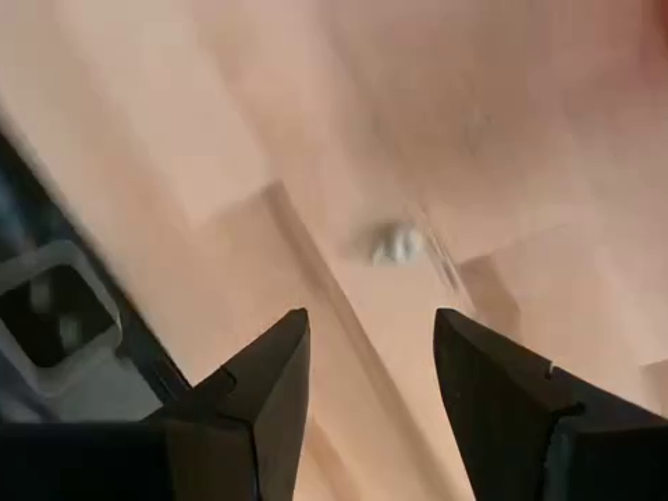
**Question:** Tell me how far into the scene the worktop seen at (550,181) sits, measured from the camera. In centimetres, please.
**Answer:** ~15 cm

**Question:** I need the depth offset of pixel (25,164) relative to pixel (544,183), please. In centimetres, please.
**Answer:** ~5 cm

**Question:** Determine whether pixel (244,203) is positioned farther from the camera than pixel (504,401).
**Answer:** yes

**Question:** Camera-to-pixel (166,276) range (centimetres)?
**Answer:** ~20 cm

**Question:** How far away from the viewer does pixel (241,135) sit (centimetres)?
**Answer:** ~17 cm

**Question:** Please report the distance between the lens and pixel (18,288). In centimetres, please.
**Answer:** ~18 cm

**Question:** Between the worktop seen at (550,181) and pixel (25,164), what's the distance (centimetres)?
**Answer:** ~21 cm

